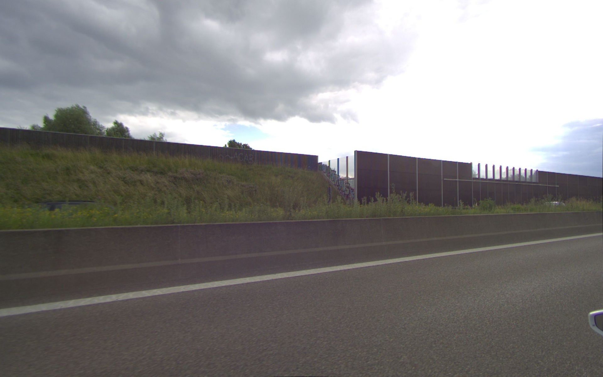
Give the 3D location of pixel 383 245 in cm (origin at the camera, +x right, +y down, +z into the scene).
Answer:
(204, 135, 795)

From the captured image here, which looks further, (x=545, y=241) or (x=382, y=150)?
(x=382, y=150)

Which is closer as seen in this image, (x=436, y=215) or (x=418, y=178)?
(x=436, y=215)

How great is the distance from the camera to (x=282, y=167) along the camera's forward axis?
132 feet

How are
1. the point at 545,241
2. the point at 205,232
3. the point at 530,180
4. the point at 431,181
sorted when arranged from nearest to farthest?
the point at 205,232 → the point at 545,241 → the point at 431,181 → the point at 530,180

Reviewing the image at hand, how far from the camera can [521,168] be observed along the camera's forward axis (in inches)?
2130

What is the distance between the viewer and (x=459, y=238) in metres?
9.61

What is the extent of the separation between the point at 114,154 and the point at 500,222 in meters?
32.4

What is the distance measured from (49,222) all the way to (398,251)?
7.28m

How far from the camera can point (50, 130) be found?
29807 mm

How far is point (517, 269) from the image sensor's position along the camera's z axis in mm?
6423

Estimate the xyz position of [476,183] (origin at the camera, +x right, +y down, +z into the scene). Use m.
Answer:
(25.93, -1.11, 46.42)

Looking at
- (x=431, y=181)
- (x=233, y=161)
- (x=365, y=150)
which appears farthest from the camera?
(x=431, y=181)

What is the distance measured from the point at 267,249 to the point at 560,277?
5.58m

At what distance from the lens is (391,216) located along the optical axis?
837 centimetres

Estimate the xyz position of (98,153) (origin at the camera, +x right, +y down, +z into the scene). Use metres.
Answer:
(-20.04, -3.48, 30.20)

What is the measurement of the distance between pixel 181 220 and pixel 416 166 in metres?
37.9

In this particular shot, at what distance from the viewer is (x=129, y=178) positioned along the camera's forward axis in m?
28.4

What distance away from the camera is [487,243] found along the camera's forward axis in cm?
956

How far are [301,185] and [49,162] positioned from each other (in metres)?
24.3

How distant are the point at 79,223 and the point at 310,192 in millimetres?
32528

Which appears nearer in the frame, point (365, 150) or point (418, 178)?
point (365, 150)

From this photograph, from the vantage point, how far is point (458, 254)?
7.81 metres
